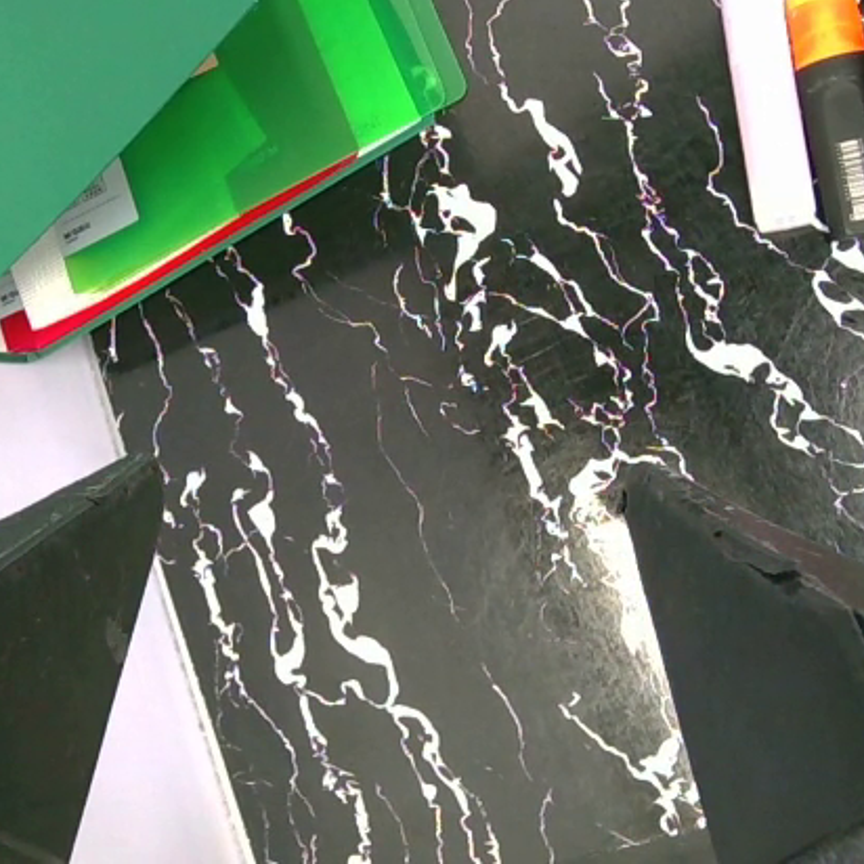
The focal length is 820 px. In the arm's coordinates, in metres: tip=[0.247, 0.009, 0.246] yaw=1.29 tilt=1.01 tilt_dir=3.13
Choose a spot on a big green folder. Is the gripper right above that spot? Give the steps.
Big green folder: at (34, 5)
Spot straight below the gripper: (605, 458)
Gap right in the picture ≈ -0.235 m
Gap up in the picture ≈ 0.202 m
Picture right, in the arm's axes = (cos(yaw), sin(yaw)) = (cos(1.29), sin(1.29)) = (0.277, 0.961)
Picture up, in the arm's axes = (-sin(yaw), cos(yaw)) = (-0.961, 0.277)
Move = gap right × picture right + gap up × picture up = -0.235 × (0.277, 0.961) + 0.202 × (-0.961, 0.277) = (-0.259, -0.170) m
Goal = tip + move = (0.247, 0.009) + (-0.259, -0.170) = (-0.012, -0.161) m
Length of the move = √((-0.259)² + (-0.170)²) = 0.310 m
Lined up (within 0.02 m)? 0.310 ≥ 0.02, so no
